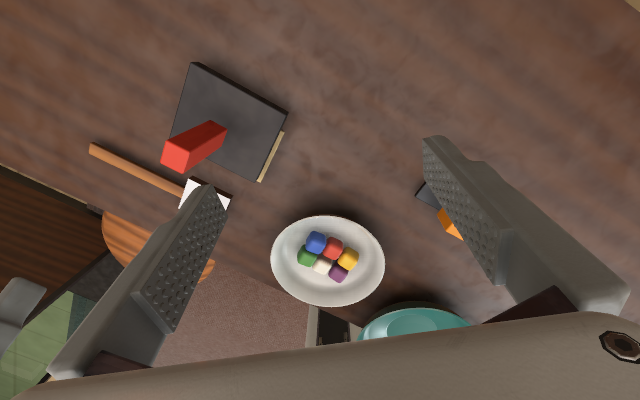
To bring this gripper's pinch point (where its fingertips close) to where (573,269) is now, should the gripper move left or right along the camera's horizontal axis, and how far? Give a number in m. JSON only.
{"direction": "right", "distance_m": 0.055}

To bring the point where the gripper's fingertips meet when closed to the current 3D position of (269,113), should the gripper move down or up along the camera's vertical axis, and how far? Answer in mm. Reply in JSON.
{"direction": "up", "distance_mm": 100}

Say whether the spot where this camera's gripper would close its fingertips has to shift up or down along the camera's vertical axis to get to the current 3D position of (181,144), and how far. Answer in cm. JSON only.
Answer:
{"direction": "up", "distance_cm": 4.2}

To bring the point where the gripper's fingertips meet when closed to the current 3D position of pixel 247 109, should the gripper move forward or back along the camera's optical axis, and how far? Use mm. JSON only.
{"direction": "forward", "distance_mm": 219}

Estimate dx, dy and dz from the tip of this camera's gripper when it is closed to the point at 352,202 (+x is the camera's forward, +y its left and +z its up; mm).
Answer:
(302, -52, -13)

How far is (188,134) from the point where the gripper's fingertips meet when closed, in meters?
0.203

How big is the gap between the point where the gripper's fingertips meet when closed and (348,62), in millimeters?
272

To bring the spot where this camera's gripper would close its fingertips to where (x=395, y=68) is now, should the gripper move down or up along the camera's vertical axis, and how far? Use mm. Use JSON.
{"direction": "up", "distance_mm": 155}

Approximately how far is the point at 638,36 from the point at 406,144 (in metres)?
0.271

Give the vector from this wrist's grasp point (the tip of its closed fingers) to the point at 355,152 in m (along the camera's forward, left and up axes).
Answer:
(0.266, -0.052, 0.059)

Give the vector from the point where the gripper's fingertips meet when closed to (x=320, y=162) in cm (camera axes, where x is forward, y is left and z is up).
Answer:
(27.7, -0.2, 4.6)

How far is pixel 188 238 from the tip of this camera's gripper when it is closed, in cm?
6.5

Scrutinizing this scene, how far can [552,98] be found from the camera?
358 millimetres

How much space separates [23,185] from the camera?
1.569 m

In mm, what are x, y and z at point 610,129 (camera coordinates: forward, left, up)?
(368, -373, 90)

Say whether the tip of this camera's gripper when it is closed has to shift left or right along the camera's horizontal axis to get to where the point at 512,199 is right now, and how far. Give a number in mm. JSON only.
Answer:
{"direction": "right", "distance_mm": 57}

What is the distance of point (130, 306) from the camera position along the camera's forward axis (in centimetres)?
8.8

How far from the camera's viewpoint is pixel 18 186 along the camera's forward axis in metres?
1.550

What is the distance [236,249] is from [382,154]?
300 mm

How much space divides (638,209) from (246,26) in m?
0.596
